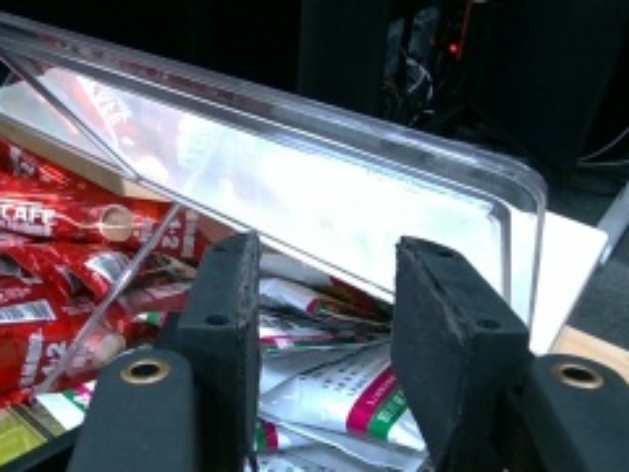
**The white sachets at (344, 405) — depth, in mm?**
168 mm.

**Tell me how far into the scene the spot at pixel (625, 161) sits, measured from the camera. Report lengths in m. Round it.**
1.88 m.

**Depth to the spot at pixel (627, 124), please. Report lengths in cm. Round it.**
186 cm.

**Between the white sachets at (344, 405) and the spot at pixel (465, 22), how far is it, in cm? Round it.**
197 cm.

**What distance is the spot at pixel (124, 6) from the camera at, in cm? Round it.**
136 cm.

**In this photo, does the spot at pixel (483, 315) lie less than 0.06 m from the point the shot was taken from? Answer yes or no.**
No.

